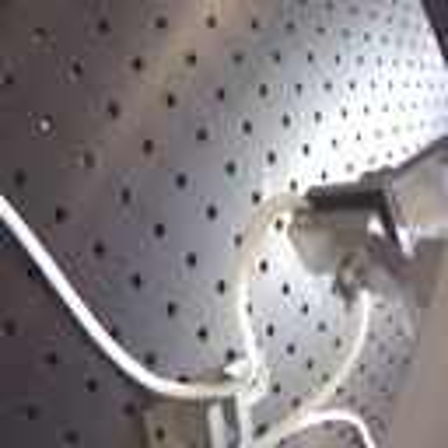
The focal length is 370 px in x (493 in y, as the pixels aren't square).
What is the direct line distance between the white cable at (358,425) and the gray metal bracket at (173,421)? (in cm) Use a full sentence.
A string stretched from the white cable at (358,425) to the gray metal bracket at (173,421) would measure 19.6 cm.
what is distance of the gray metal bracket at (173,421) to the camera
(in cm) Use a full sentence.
From the lens, the gray metal bracket at (173,421) is about 20.3 cm away.
